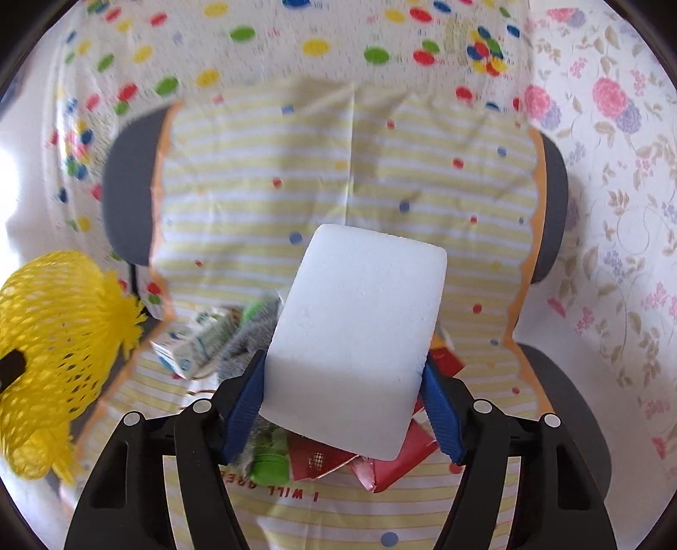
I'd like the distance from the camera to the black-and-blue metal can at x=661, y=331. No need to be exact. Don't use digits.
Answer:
not found
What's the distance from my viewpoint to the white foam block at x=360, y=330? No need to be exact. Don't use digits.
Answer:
eleven centimetres
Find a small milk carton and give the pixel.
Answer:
x=191, y=343
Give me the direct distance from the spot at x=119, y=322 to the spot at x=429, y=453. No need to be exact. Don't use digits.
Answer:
twenty-five centimetres
